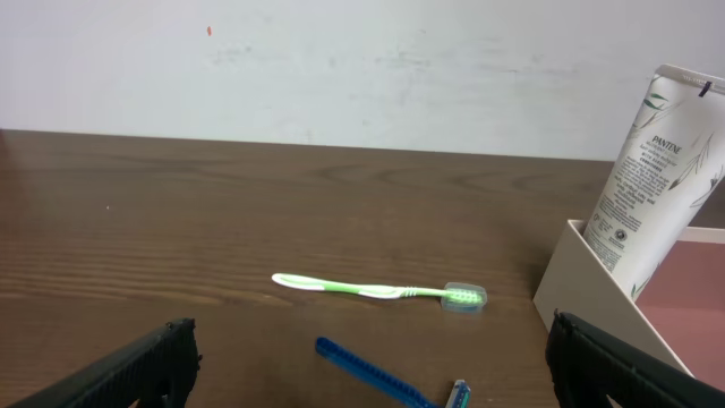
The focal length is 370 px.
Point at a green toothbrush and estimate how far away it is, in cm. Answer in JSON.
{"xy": [465, 298], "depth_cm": 31.4}
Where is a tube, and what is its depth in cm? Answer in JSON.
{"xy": [668, 170], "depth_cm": 21.2}
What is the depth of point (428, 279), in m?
0.360
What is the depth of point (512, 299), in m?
0.343
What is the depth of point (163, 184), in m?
0.478
